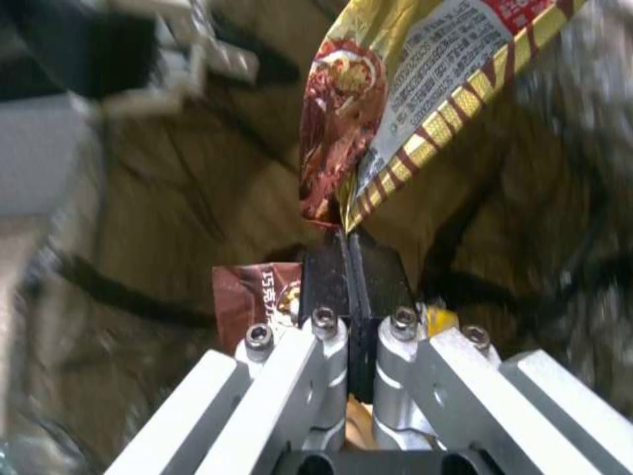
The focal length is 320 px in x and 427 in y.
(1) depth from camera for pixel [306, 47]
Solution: Approx. 454 millimetres
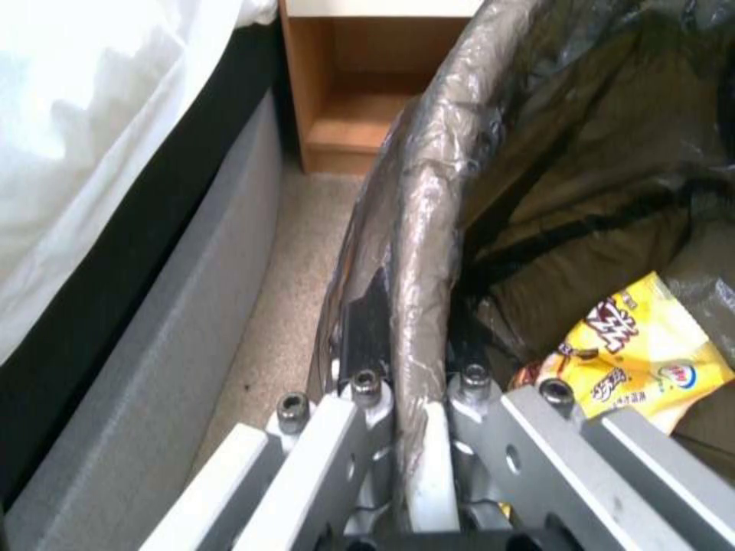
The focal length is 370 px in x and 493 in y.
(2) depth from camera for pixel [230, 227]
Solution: Approx. 606 millimetres
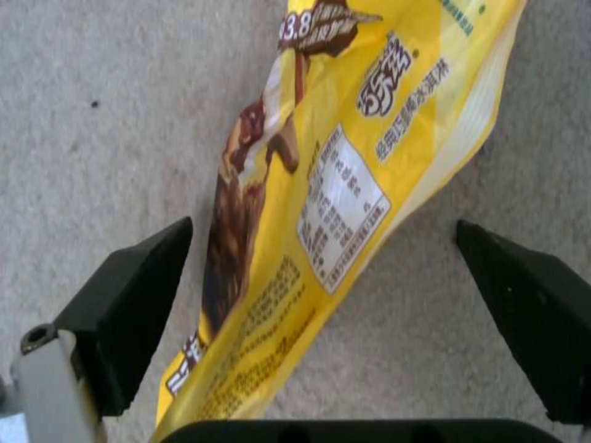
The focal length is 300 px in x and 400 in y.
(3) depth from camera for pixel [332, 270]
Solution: Approx. 94 millimetres
